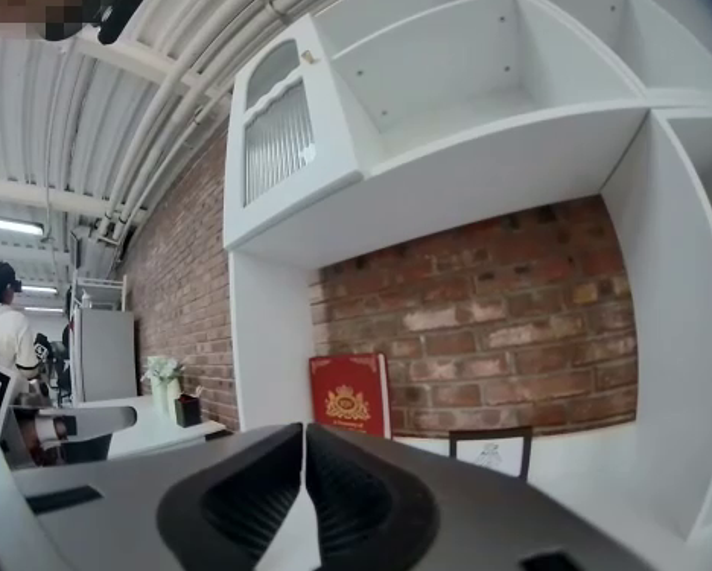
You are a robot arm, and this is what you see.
[request] Please tell me the depth of the surface at <216, 140> as seen from the camera. Give it in cm. Round it.
[reply] About 124cm.
[request] Is the surface at <197, 114> nearer to the point the photo was taken from than the surface at <438, 282>?
[reply] No.
[request] What is the depth value of the surface at <478, 282> (cm)? Round it.
[reply] It's 50cm away.
[request] What's the distance from my viewpoint to the surface at <276, 430> (cm)? Round it.
[reply] The camera is 9cm from the surface at <276, 430>.
[request] What distance is the surface at <492, 224> from the camera at (cm)? Round it.
[reply] Close to 51cm.
